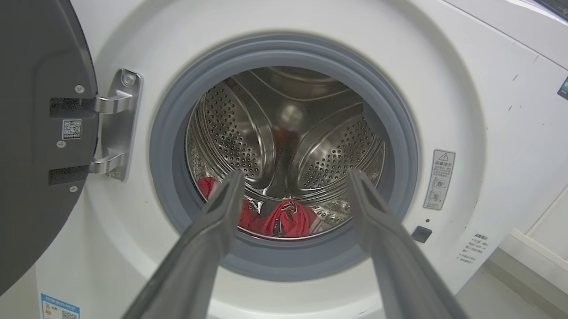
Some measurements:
**how far away is the spot at [62, 28] from the camera in this shot
I need it in cm. Format: JSON**
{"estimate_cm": 22.0}

**What depth does the camera see the spot at [145, 27] at? I need it in cm. Format: JSON**
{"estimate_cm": 28.0}

**In this picture, how far from the camera is the spot at [457, 139]? I need it in cm. Format: JSON**
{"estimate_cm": 29.9}

**The spot at [553, 146] is how far from the camera? I need it in cm. Format: JSON**
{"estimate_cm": 27.5}

**How much farther away does the spot at [312, 174] sit than the spot at [331, 314]? I need it in cm. Format: JSON**
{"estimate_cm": 35.9}

